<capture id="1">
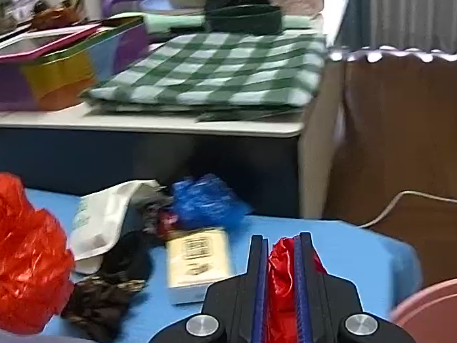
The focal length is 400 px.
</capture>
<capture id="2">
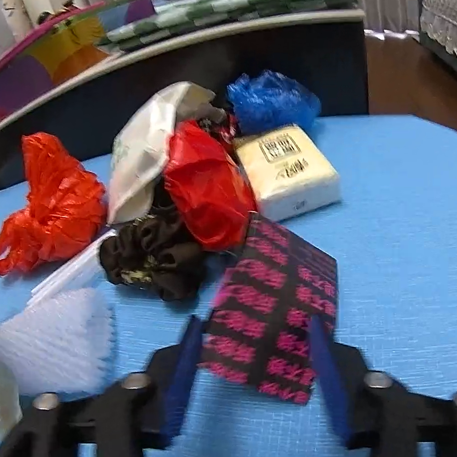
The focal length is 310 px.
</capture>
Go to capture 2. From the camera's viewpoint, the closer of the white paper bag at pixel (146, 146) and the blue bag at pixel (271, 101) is the white paper bag.
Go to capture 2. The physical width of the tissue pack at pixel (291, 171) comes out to 0.051 m.
